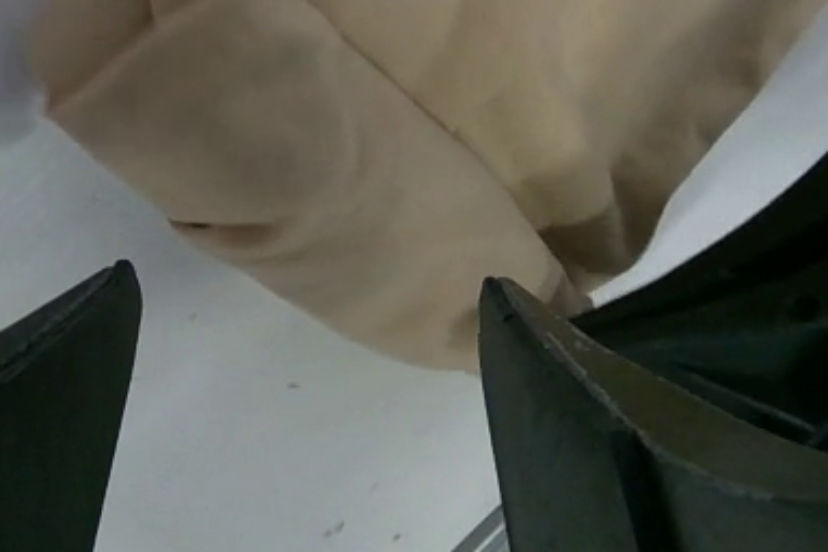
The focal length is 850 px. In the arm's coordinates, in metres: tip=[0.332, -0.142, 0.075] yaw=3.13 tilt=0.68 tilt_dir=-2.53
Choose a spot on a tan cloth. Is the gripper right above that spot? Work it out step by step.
Tan cloth: pixel (452, 66)
Going straight down, the gripper lands at: (219, 206)
Error right in the picture ≈ 0.080 m
Error up in the picture ≈ 0.007 m
Picture right, in the arm's axes = (cos(yaw), sin(yaw)) = (cos(3.13), sin(3.13)) = (-1.000, 0.012)
Picture up, in the arm's axes = (-sin(yaw), cos(yaw)) = (-0.012, -1.000)
Move = error right * picture right + error up * picture up = 0.080 * (-1.000, 0.012) + 0.007 * (-0.012, -1.000) = (-0.080, -0.006) m
Target = tip + move = (0.332, -0.142) + (-0.080, -0.006) = (0.252, -0.148) m
Distance to move = sqrt((-0.080)^2 + (-0.006)^2) = 0.080 m
Lined up (within 0.02 m)? 0.080 >= 0.02, so no
